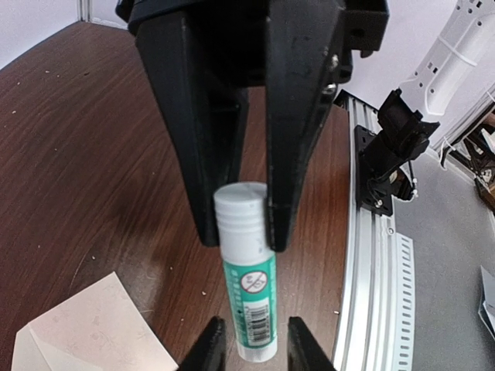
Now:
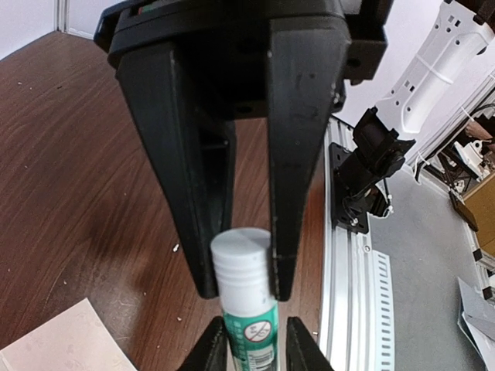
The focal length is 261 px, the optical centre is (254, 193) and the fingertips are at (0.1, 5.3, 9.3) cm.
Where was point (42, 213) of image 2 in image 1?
[72, 192]
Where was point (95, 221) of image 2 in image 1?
[124, 199]
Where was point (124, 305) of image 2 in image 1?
[150, 279]
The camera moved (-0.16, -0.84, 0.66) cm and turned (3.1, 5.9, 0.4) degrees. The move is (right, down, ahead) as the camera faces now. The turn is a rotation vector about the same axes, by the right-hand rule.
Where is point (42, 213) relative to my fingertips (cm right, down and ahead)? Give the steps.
In image 1: (72, 192)
Lens distortion: too large to triangulate
Estimated depth: about 22.2 cm
Right of the camera: about -23.3 cm
Down from the camera: about 2.2 cm
Offset = (right, down, depth) - fingertips = (-23.3, 2.2, 22.2) - (0.1, 5.3, 9.3) = (-23.4, -3.1, 12.9) cm
Would closing now pinch that exact spot? no
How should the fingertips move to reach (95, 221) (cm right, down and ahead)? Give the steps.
In image 1: (124, 199)
Lens distortion: too large to triangulate
Estimated depth: about 24.5 cm
Right of the camera: about -17.2 cm
Down from the camera: about 3.0 cm
Offset = (right, down, depth) - fingertips = (-17.2, 3.0, 24.5) - (0.1, 5.3, 9.3) = (-17.3, -2.3, 15.2) cm
Would closing now pinch that exact spot? no
